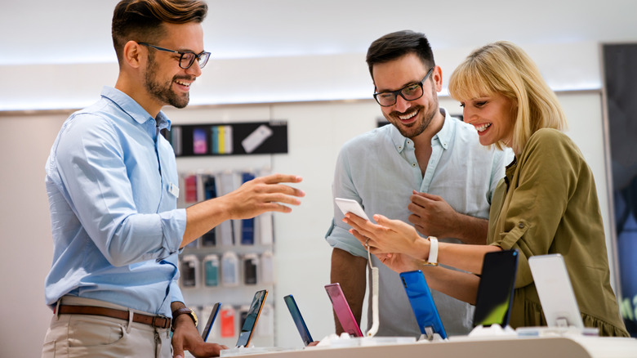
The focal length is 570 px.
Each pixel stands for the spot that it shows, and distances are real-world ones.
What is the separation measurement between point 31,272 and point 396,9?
4.03m

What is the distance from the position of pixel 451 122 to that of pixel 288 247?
284 cm

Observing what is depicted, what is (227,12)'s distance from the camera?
16.0ft

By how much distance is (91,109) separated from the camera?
1.90 metres

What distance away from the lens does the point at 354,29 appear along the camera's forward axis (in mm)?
5203

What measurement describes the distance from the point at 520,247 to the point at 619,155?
13.5ft

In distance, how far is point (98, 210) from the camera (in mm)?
1648

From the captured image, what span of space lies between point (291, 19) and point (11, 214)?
312 centimetres

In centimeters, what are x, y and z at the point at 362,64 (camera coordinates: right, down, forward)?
(41, -106, 534)

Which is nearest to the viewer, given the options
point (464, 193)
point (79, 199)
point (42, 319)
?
point (79, 199)

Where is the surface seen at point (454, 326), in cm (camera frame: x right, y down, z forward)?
(58, 63, 245)

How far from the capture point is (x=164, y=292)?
6.27 ft

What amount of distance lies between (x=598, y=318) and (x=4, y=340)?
511 cm

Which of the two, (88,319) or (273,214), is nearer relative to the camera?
(88,319)

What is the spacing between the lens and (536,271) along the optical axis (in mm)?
1407

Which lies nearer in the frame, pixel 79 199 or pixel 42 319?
pixel 79 199

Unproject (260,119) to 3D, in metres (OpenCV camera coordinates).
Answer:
(-0.54, -0.55, 5.32)

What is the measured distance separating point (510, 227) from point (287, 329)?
3664mm

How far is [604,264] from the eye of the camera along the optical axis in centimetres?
169

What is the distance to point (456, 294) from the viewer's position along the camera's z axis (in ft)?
6.79

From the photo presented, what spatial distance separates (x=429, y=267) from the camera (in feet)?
6.75

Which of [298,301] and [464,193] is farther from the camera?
[298,301]

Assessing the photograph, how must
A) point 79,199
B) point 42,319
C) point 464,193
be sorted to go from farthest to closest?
point 42,319 > point 464,193 > point 79,199
